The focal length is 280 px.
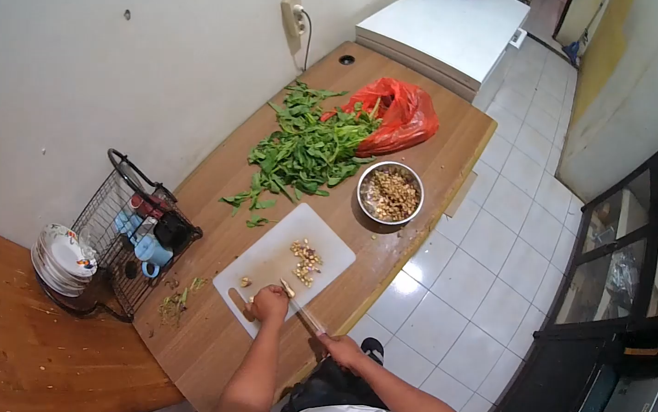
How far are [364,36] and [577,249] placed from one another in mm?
1714

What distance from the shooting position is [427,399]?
38.4cm

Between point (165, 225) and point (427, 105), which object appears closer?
point (165, 225)

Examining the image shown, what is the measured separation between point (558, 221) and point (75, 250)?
92.53 inches

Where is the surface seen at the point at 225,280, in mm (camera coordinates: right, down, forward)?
(-301, 219, 771)

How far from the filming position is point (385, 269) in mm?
746

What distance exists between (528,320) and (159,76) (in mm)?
1983

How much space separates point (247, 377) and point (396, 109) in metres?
0.777

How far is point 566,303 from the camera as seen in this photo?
1122mm

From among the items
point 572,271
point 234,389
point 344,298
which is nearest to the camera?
point 234,389

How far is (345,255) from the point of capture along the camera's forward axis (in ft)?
2.520

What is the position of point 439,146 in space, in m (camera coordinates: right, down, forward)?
(0.360, -0.192, 0.861)

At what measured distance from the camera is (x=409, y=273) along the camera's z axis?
1.425m

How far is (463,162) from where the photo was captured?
842 mm

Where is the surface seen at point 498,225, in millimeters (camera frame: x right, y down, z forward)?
(992, 120, 1447)

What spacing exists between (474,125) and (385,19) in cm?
60.8

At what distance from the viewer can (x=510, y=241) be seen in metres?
1.406

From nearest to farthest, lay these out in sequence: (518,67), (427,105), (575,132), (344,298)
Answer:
(344,298) < (427,105) < (575,132) < (518,67)

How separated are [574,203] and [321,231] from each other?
180.3 cm

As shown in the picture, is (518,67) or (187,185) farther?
(518,67)

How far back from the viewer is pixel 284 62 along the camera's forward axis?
0.940 m

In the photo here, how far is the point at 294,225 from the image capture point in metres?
0.809

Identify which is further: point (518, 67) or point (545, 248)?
point (518, 67)
